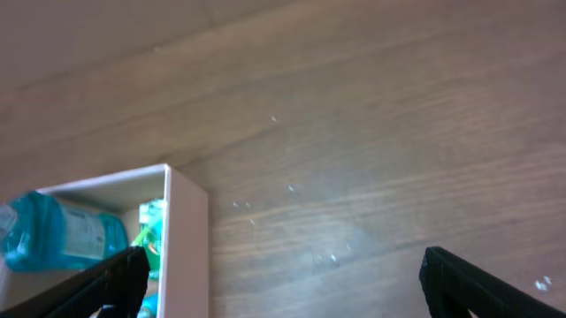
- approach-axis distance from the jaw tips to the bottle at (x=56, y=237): 15 centimetres
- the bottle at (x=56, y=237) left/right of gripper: left
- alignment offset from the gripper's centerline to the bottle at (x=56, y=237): left: 22 centimetres, down: 12 centimetres
